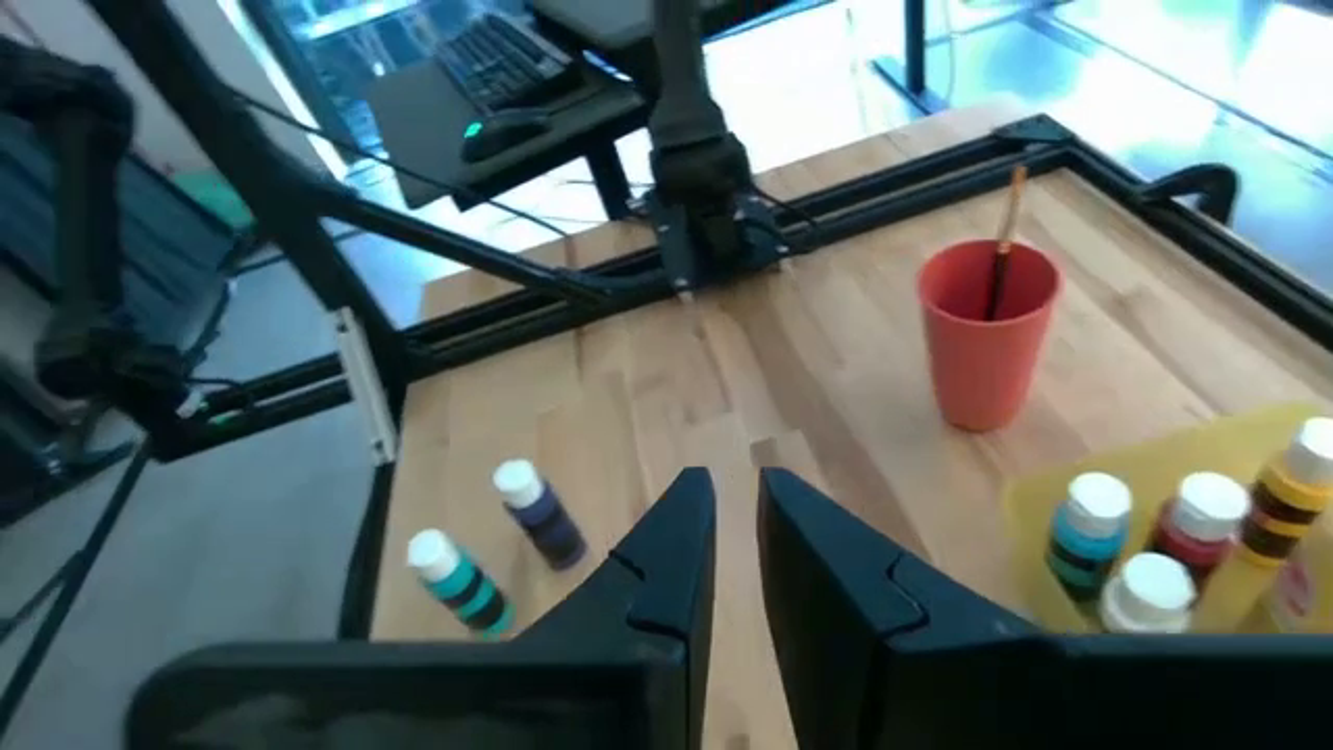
How long is it, the red cup?

approx. 115 mm

